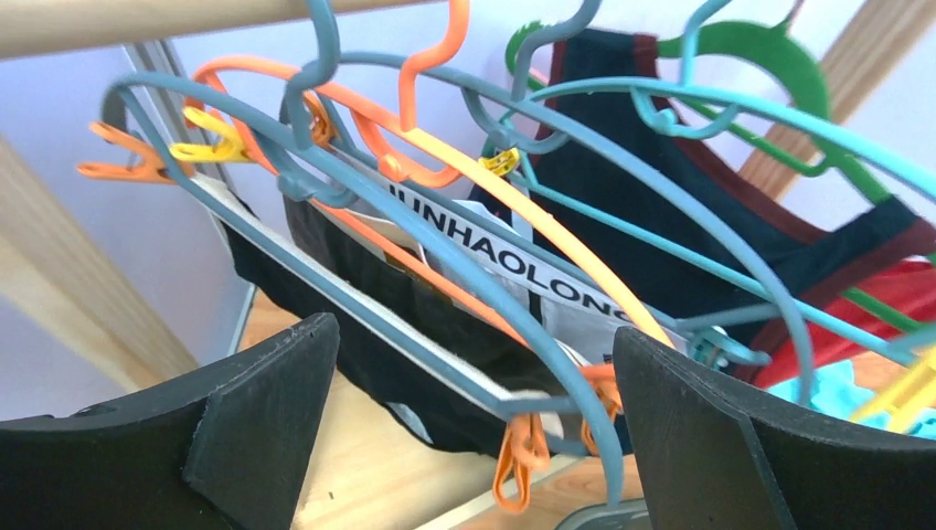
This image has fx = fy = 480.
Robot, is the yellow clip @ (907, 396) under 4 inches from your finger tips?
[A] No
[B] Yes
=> [A]
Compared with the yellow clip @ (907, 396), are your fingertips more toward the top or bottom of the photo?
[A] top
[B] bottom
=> [A]
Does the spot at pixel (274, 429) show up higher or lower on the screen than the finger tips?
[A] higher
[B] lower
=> [B]
